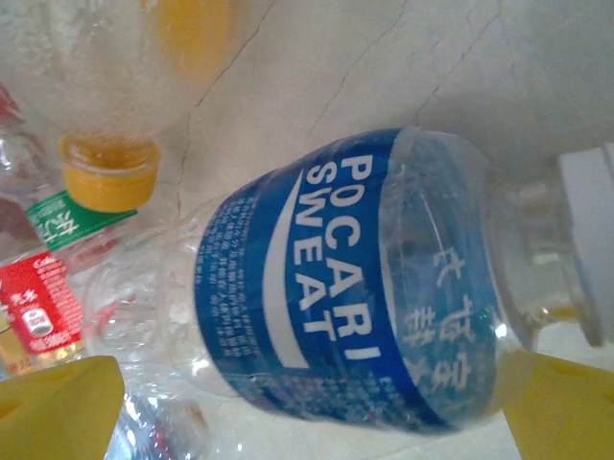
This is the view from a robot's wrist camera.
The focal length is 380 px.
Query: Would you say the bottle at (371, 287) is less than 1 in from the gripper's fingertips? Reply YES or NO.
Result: NO
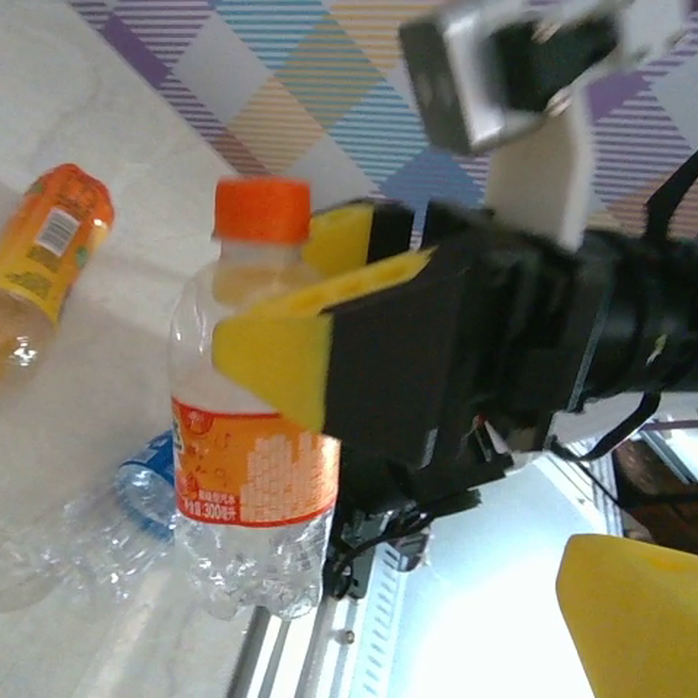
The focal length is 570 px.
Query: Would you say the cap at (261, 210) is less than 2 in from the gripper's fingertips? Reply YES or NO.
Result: NO
